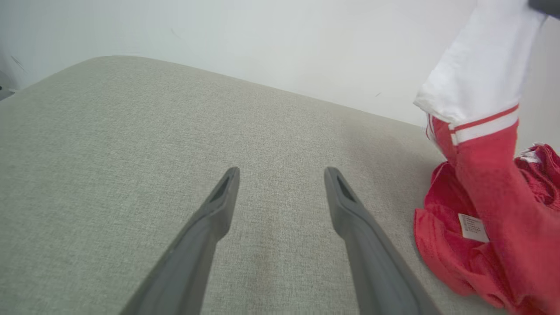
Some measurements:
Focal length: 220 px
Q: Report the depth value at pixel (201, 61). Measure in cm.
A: Close to 53.8 centimeters.
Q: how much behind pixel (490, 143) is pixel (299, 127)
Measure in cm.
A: Approximately 14.6 centimeters.
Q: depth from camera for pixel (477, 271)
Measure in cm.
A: That's 17.1 centimeters.
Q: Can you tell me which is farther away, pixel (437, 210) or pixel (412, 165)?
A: Pixel (412, 165) is more distant.
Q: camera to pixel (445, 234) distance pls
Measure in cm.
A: That's 20.1 centimeters.
